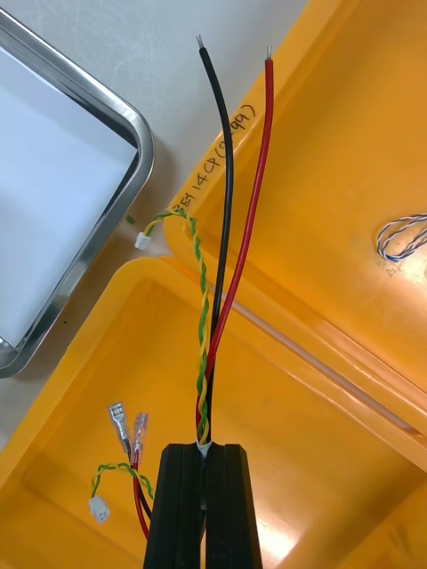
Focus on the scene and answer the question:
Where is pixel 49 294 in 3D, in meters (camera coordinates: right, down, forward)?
(-0.139, 0.009, 0.311)

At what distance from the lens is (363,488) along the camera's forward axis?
32.3cm

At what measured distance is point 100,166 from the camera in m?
0.28

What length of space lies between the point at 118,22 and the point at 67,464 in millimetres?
394

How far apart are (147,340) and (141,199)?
12.2 cm

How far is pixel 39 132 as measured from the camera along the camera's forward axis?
0.933ft

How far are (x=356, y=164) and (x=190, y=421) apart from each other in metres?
0.26

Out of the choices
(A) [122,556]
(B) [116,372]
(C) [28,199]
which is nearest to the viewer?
(C) [28,199]

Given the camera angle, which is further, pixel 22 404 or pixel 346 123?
pixel 22 404

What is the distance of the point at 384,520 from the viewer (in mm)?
327

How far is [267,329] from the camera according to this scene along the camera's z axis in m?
0.24

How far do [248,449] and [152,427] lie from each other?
0.300ft

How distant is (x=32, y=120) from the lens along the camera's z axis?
283mm

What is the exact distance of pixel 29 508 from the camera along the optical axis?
0.34 metres

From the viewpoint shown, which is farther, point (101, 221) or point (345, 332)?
point (345, 332)

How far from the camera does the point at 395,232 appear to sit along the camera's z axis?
0.910ft

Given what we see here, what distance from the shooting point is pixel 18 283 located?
312 mm

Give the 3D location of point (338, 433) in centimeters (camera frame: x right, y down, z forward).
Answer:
(11.9, 13.4, 31.4)

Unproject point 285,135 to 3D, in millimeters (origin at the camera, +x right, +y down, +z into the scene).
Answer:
(62, -116, 272)

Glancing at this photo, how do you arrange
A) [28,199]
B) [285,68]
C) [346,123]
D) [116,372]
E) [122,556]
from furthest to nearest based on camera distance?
[122,556], [116,372], [28,199], [346,123], [285,68]

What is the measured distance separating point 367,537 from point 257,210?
0.33 meters

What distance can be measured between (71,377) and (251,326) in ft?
0.44

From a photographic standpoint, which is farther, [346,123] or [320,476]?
[320,476]
